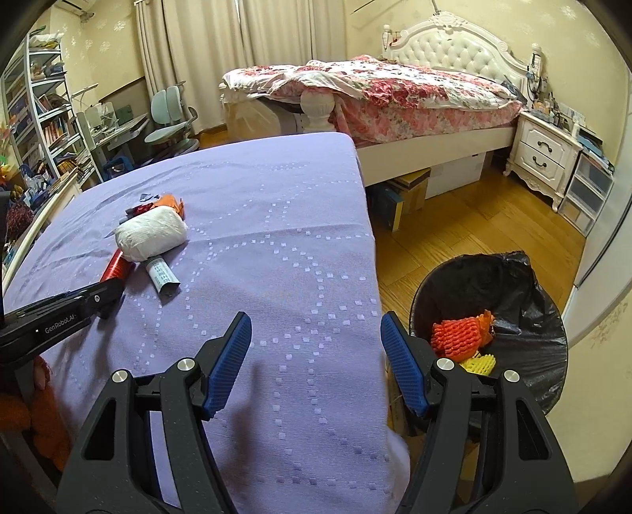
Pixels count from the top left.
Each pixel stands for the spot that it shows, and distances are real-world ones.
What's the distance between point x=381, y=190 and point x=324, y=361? ~100.4 centimetres
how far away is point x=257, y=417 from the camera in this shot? ~10.3 centimetres
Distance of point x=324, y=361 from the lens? ~12.3 centimetres
